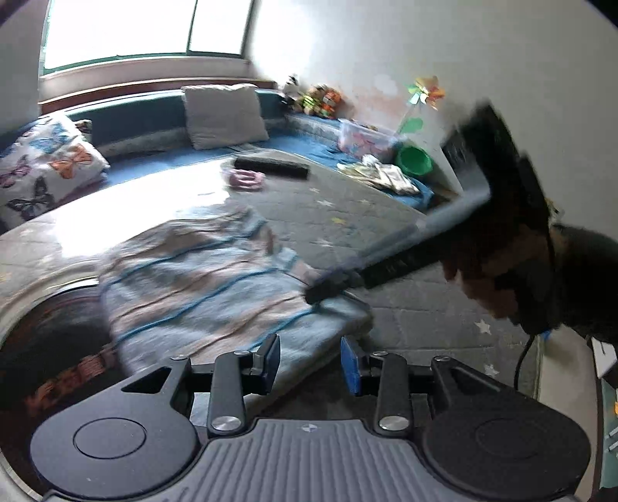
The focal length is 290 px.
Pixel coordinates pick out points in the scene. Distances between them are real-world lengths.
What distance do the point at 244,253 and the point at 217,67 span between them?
9.160 feet

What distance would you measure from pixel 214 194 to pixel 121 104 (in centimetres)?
149.3

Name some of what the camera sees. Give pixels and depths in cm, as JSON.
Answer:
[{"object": "grey cushion", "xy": [224, 116], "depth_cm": 166.6}, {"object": "green bucket", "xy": [413, 160], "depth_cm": 173.7}, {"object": "black bar", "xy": [270, 166], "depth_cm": 55.2}]

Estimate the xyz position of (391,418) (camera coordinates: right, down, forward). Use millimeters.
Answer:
(20, 36, 63)

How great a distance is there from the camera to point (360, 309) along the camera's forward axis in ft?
0.817

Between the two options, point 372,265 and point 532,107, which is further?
point 532,107

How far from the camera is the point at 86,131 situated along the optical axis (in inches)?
41.54

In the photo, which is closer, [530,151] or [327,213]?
[327,213]

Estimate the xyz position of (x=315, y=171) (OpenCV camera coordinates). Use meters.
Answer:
(0.008, -0.217, 0.598)

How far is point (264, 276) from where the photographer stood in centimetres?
26.5

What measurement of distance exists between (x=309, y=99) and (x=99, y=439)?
247.6 cm

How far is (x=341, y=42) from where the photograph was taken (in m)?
1.734

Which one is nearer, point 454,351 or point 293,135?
point 454,351

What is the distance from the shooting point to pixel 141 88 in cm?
150.8

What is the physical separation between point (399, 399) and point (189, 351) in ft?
0.551

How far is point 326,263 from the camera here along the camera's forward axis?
34.2 cm

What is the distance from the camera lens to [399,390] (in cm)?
7.6

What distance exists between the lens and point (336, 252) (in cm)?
36.2
